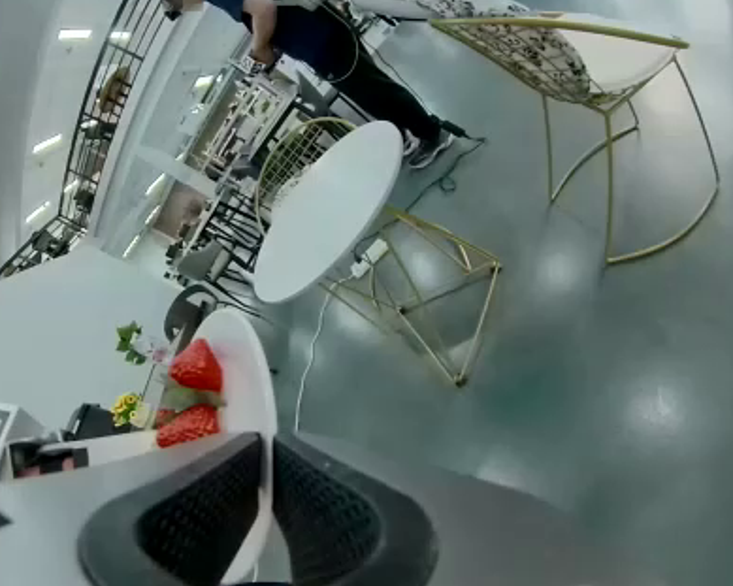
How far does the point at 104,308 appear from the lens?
2555 mm

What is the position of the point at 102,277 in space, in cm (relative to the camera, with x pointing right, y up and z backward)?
(-358.7, 23.8, -283.3)

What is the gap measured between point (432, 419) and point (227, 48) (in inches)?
219.42

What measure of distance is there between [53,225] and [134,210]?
6.547ft

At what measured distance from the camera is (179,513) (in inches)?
2.07

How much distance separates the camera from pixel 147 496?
0.153 feet

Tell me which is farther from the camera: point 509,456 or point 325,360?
point 325,360

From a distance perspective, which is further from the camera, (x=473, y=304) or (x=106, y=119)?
(x=106, y=119)

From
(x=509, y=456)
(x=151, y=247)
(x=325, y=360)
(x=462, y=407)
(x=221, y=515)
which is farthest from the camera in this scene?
(x=151, y=247)

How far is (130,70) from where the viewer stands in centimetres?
302.2

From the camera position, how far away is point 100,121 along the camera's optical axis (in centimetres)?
320.6

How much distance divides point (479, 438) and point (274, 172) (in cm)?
123.5

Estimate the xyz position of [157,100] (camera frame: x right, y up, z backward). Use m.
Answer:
(-3.175, 3.296, -3.316)

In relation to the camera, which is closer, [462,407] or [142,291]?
[462,407]

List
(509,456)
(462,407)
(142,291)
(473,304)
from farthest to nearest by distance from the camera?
(142,291) > (473,304) > (462,407) > (509,456)

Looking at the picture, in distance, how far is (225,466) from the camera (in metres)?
0.075

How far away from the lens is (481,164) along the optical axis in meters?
1.286

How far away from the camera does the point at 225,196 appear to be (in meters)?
3.055

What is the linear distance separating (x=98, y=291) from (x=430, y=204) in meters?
3.972

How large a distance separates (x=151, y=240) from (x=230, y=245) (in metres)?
3.877

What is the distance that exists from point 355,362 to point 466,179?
0.972m

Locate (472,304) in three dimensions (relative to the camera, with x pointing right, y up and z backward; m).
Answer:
(0.371, -0.038, -1.035)

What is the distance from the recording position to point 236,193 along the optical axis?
351.4 cm
